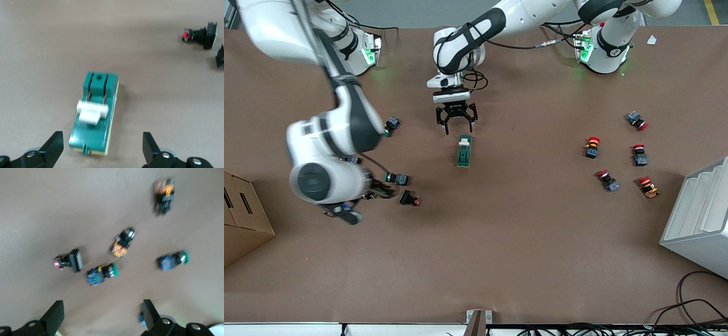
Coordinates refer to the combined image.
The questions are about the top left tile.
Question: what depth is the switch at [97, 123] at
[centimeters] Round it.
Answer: 18 cm

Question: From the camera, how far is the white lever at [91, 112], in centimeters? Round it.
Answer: 18 cm

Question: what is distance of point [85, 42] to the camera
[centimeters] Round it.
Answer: 34 cm

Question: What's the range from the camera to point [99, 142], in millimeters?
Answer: 164 mm

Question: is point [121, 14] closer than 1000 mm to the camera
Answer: Yes

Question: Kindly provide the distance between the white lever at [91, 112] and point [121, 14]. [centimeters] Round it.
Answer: 35 cm

